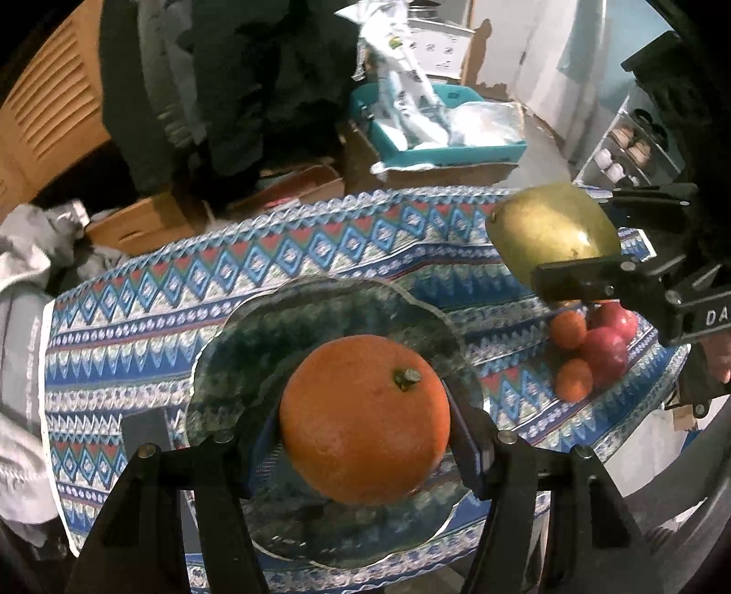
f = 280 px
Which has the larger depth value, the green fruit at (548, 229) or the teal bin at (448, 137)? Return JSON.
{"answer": "teal bin"}
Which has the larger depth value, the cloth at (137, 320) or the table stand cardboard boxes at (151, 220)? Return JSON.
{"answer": "table stand cardboard boxes"}
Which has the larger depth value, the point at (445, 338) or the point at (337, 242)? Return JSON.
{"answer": "point at (337, 242)"}
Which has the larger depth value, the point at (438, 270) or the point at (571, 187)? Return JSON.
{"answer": "point at (438, 270)"}
